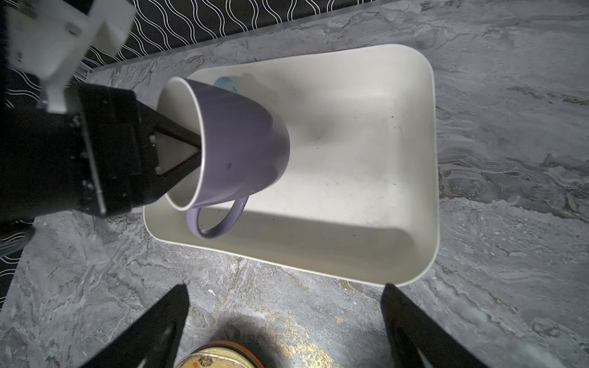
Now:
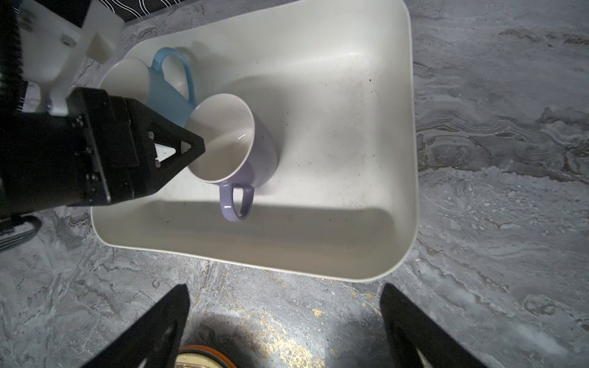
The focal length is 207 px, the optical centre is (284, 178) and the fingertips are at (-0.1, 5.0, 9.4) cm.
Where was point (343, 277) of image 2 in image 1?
[362, 281]
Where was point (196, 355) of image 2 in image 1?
[226, 349]
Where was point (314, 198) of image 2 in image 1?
[341, 215]
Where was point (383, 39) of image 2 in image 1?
[408, 85]
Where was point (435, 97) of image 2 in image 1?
[451, 136]
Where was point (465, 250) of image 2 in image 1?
[477, 272]
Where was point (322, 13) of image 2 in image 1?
[358, 62]
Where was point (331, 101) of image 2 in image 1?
[359, 131]
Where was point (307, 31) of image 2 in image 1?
[343, 74]
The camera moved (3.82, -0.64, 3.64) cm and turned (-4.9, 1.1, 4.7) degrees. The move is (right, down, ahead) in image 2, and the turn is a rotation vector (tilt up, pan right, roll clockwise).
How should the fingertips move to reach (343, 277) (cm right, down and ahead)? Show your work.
Same point in image 1: (362, 281)
Lens distortion: small
Without the rotation = (362, 281) rotated by (4.9, -1.1, -4.7) degrees = (362, 253)
Disparity in y = 253 - 277 = -24 px
Pixels from centre = 253 - 178 = 75 px
Depth = (focal length × move down - pixels from centre × move ahead) / disparity = (207 × (-0.64) - 75 × 3.64) / (-24) = (-132.48 - 273) / (-24) = -405.48 / (-24) = 16.9 cm
Right of the camera ≈ 4.8 cm
Down from the camera ≈ 7.7 cm
From the fingertips = (right, down, depth) - fingertips = (4.8, 7.7, 16.9) - (-0.1, 5.0, 9.4) = (4.9, 2.7, 7.5) cm
Would the fingertips close on that exact spot? no
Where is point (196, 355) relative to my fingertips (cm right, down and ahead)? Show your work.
Same point in image 1: (226, 349)
Lens distortion: small
Without the rotation = (226, 349) rotated by (4.9, -1.1, -4.7) degrees = (238, 326)
Disparity in x = 238 - 196 = 42 px
Pixels from centre = 238 - 284 = -46 px
Depth = (focal length × move right - pixels from centre × move ahead) / disparity = (207 × 3.82 - (-46) × 3.64) / 42 = (790.74 - (-167.44)) / 42 = 958.18 / 42 = 22.8 cm
Right of the camera ≈ -9.7 cm
Down from the camera ≈ 18.4 cm
From the fingertips = (right, down, depth) - fingertips = (-9.7, 18.4, 22.8) - (-0.1, 5.0, 9.4) = (-9.6, 13.4, 13.4) cm
Would the fingertips close on that exact spot? no
